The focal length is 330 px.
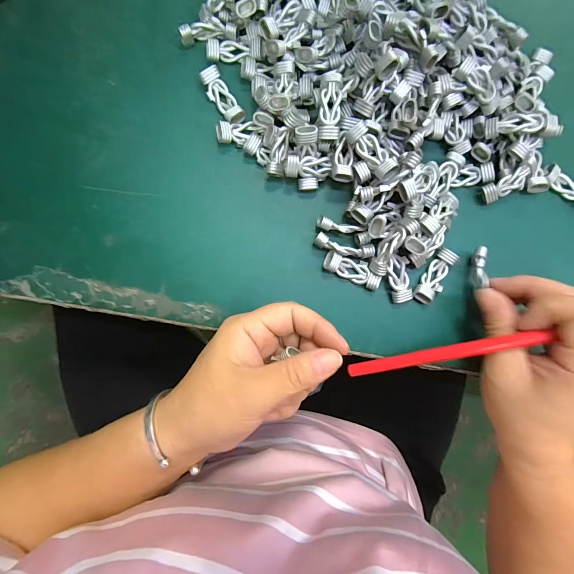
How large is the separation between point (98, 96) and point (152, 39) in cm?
6.2

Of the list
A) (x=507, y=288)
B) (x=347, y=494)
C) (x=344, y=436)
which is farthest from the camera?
(x=344, y=436)

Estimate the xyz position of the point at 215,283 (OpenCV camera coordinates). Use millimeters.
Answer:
(-54, -2, 247)

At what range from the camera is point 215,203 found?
252 millimetres

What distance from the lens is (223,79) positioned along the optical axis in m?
0.26

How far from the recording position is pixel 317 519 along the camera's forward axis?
0.728 ft

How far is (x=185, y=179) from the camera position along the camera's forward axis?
0.25 m

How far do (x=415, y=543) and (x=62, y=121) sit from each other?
0.38 metres

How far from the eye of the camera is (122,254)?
245 mm

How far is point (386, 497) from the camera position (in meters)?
0.27

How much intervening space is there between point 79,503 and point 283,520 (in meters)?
0.13

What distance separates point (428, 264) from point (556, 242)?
4.61 inches

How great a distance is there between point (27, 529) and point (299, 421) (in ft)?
0.74

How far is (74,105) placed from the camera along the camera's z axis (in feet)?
0.80

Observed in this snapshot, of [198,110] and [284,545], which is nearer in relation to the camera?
[284,545]

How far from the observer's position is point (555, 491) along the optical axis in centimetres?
20.8

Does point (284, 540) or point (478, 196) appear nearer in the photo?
point (284, 540)

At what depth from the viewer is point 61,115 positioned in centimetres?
24.4

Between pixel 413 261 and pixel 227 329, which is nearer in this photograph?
pixel 227 329

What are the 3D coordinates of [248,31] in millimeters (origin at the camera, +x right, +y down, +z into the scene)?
(-30, -195, 249)

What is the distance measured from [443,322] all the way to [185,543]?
22.3 centimetres

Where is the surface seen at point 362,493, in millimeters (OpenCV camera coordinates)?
(59, 162, 256)

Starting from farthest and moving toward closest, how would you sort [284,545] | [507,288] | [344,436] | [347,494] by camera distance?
[344,436] > [347,494] > [507,288] > [284,545]
